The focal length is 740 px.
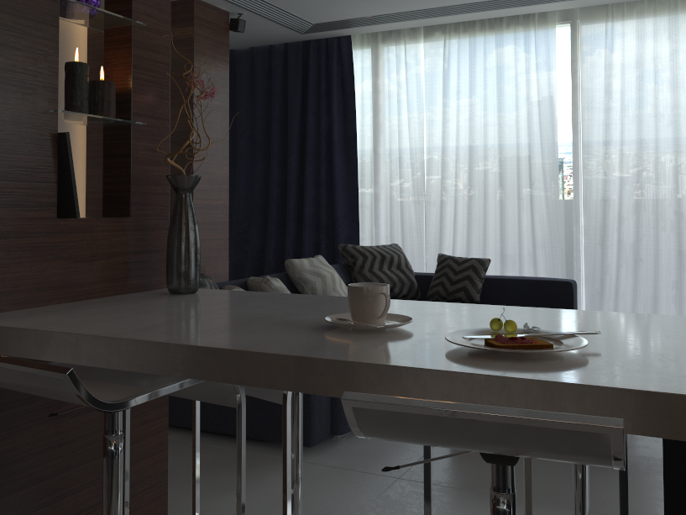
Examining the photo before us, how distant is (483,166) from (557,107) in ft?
2.47

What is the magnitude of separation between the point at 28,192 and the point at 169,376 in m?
0.65

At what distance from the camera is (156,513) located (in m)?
2.29

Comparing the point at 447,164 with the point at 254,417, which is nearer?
the point at 254,417

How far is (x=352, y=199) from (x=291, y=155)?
0.71m

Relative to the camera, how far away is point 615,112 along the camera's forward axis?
5.64m

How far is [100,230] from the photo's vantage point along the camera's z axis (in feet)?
6.60

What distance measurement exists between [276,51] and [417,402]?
20.2 ft

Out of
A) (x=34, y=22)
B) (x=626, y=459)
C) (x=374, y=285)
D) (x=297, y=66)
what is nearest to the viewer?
(x=626, y=459)

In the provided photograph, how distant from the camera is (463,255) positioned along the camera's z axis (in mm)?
6255

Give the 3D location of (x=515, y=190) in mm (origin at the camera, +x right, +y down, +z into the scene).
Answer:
(1397, -548, 6043)

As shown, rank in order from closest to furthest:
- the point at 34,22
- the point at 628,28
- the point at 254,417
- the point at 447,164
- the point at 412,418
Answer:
the point at 412,418
the point at 34,22
the point at 254,417
the point at 628,28
the point at 447,164

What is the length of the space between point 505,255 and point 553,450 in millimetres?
5164

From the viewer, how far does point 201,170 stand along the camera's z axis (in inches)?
212

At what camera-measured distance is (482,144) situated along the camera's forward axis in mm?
6120

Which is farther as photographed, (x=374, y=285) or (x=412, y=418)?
(x=374, y=285)

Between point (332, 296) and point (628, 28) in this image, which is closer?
point (332, 296)

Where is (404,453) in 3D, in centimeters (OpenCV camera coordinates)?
(25, 80, 316)

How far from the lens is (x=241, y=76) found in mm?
6951

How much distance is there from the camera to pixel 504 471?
49.0 inches

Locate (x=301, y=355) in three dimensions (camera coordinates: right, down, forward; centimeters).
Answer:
(-7, 16, 124)

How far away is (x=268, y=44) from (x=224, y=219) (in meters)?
2.04

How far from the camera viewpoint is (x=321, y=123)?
6.63 m
